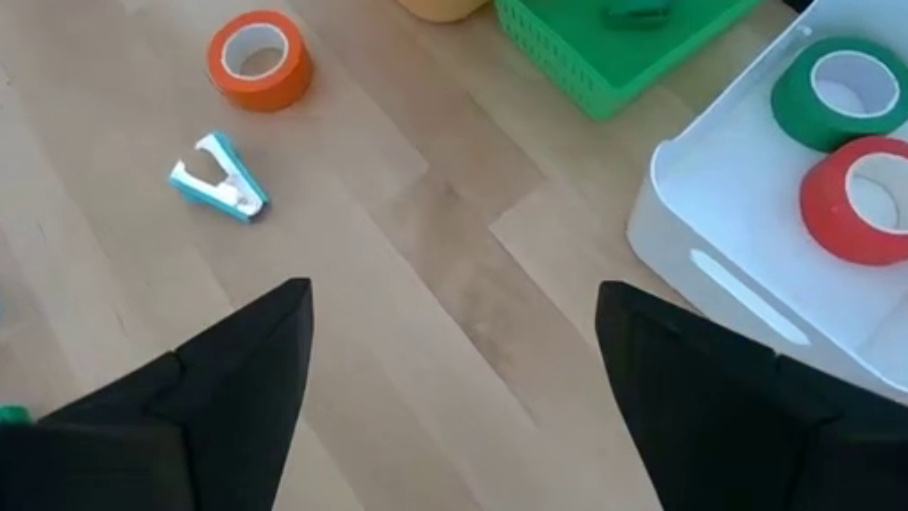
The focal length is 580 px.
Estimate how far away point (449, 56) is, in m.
0.375
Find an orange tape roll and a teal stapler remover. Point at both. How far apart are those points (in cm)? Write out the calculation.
Orange tape roll: at (260, 33), depth ≈ 37.4 cm
Teal stapler remover: at (236, 197), depth ≈ 34.0 cm
Gap across the image ≈ 10.7 cm
Depth gap = 37.4 − 34.0 = 3.4 cm
Distance = √(gap across the image² + depth gap²) = √(10.7² + 3.4²) = 11.2 cm
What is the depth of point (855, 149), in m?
0.294
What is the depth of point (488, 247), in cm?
32.6
